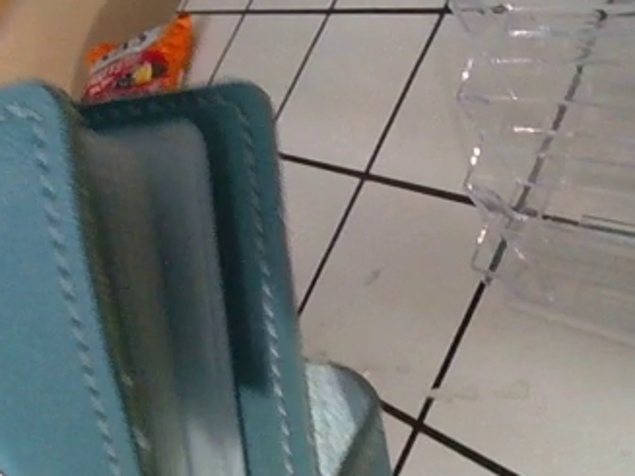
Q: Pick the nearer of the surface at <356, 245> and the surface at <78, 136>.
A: surface at <78, 136>
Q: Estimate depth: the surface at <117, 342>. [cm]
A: 8.9
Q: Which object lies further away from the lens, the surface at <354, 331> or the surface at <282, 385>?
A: surface at <354, 331>
